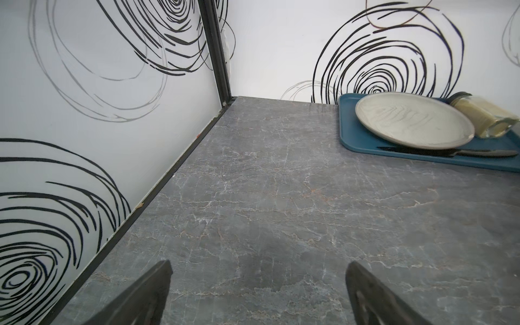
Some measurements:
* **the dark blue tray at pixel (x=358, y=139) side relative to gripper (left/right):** right
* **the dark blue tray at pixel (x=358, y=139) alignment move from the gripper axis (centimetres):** right: 20.4 and down: 3.6
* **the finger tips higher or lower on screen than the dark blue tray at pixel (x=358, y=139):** lower
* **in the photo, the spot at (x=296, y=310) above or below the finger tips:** below
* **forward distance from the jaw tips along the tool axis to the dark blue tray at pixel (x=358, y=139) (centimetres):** 28.8
